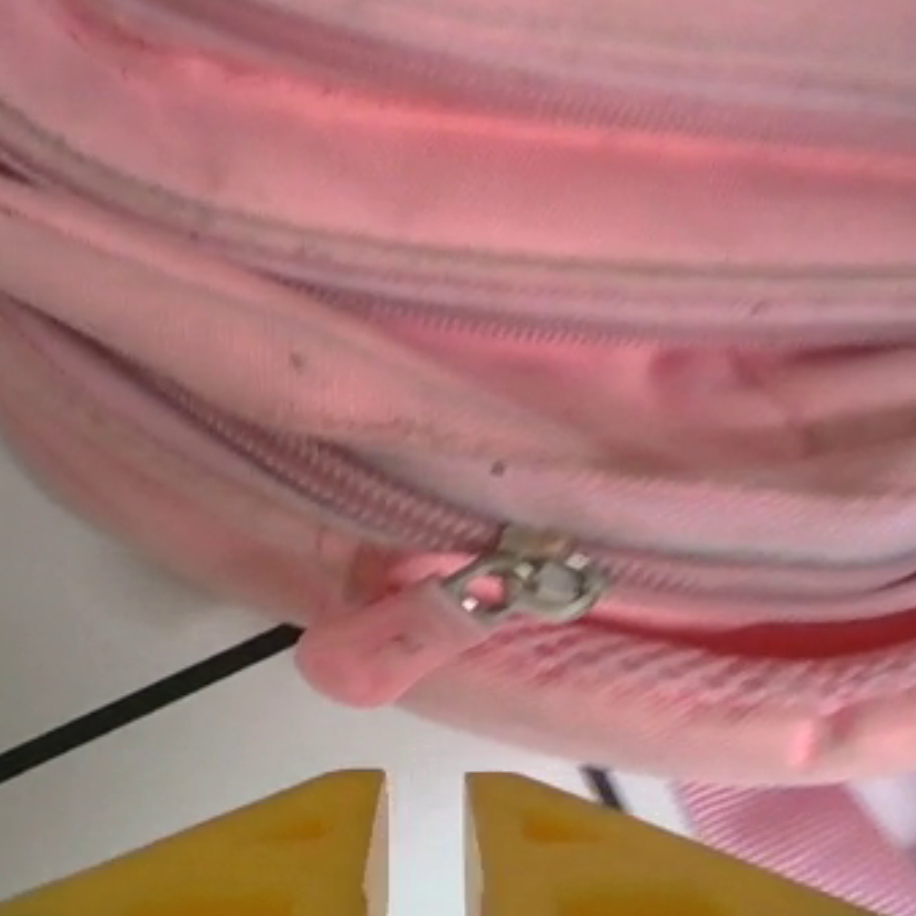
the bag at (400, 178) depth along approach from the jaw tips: 7.0 cm.
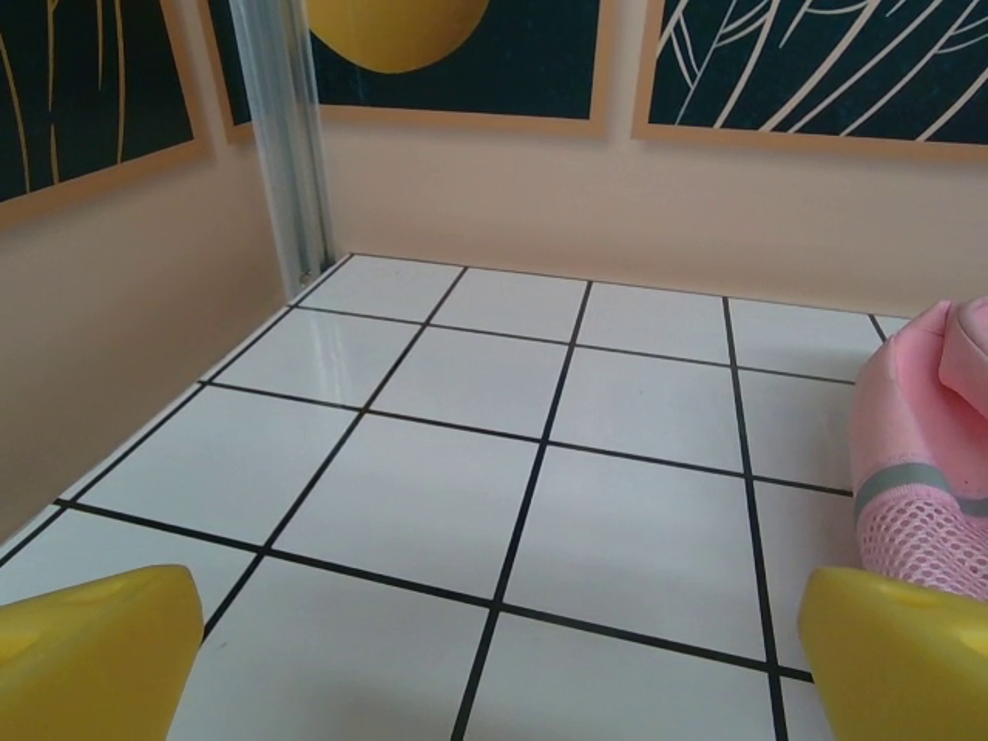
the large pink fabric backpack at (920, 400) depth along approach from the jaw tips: 12.8 cm.
